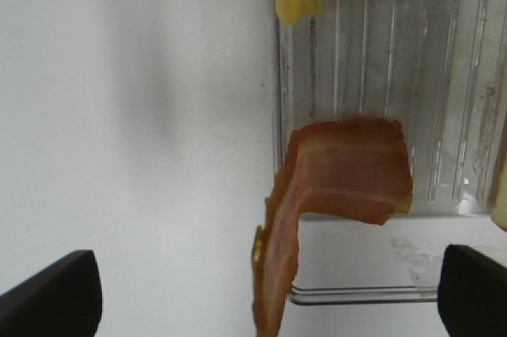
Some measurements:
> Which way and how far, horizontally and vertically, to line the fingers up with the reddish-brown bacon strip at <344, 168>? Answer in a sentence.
It needs 3.4 cm to the right and 0.6 cm up.
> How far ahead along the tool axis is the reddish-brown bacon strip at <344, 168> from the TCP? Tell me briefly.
Estimated 7.0 cm.
